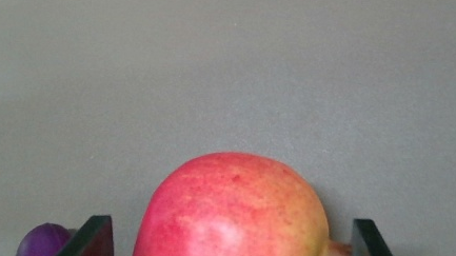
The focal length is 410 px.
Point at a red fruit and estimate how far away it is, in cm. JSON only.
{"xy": [233, 253], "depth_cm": 14.2}
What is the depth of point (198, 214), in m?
0.151
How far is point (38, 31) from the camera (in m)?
0.288
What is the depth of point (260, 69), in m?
0.238
